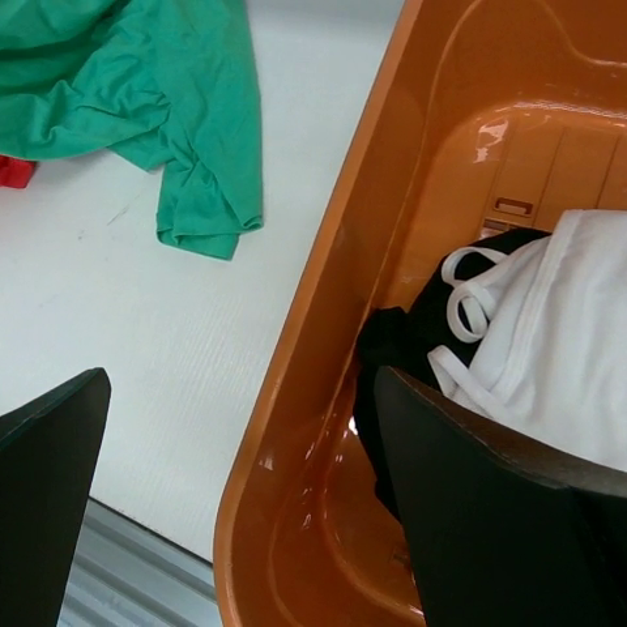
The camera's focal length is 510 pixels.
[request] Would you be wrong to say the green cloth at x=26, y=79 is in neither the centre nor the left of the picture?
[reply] yes
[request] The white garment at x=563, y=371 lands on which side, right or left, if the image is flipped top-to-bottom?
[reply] right
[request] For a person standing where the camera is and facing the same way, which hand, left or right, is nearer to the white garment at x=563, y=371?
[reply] right
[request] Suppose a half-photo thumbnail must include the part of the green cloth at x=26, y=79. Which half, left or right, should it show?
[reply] left
